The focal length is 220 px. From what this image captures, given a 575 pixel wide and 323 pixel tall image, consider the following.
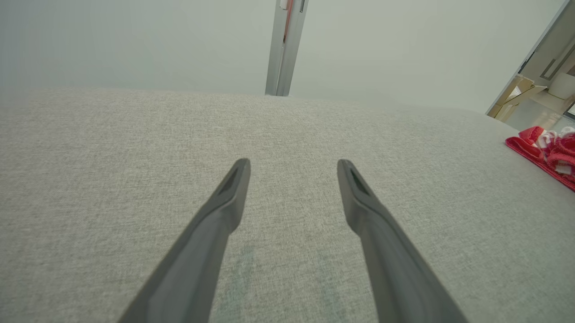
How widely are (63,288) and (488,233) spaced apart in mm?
301

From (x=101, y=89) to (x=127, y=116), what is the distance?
98 mm

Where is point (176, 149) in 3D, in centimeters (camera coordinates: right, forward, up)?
(-9.8, 19.4, 0.5)

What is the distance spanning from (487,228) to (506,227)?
0.027m

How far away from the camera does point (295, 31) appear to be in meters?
0.572

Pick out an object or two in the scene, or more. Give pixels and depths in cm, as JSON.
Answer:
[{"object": "vertical metal post", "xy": [285, 44], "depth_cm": 58.8}]

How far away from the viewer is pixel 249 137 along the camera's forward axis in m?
0.228

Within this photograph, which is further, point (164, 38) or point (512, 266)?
point (164, 38)

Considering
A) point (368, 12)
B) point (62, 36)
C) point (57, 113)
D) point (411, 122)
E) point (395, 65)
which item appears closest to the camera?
point (57, 113)

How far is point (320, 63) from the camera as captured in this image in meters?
0.643

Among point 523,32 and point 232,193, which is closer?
point 232,193

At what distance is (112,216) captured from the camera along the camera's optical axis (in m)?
0.135

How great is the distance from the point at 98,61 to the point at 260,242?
62.3 centimetres

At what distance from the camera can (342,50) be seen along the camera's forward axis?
0.634 meters

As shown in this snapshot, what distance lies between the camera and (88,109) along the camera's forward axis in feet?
0.739

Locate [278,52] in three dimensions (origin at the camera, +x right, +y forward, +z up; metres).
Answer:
(-0.024, 0.594, 0.279)

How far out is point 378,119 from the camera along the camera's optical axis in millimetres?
338

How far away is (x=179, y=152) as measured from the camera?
0.629 feet
